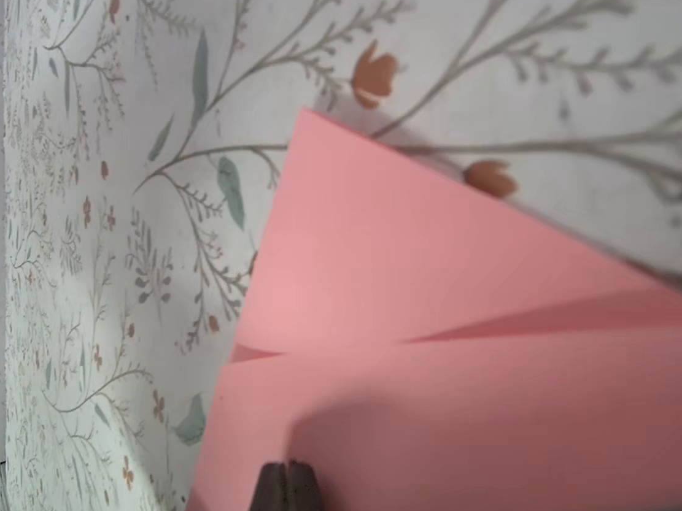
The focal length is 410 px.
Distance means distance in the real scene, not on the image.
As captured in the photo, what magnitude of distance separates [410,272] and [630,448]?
0.120 feet

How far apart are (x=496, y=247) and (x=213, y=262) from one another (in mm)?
87

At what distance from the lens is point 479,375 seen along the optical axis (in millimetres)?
68

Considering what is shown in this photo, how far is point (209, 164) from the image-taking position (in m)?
0.13

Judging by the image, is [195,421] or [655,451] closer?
[655,451]

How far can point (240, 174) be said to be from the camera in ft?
0.38

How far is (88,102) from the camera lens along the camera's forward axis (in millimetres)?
217

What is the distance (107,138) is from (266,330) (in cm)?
15.6

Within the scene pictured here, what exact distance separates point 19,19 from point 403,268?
512mm

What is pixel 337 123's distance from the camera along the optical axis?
0.292 feet

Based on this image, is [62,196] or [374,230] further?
[62,196]

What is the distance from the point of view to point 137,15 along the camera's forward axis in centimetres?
16.6

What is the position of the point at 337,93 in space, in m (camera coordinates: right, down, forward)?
(-0.001, -0.033, 0.089)

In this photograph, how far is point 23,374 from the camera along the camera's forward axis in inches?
15.72

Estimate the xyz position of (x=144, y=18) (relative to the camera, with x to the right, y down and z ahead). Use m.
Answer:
(-0.081, -0.092, 0.160)

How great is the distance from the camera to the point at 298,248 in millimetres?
95

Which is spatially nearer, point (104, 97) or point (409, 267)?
point (409, 267)

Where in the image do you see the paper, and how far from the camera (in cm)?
(500,418), 6.6 cm
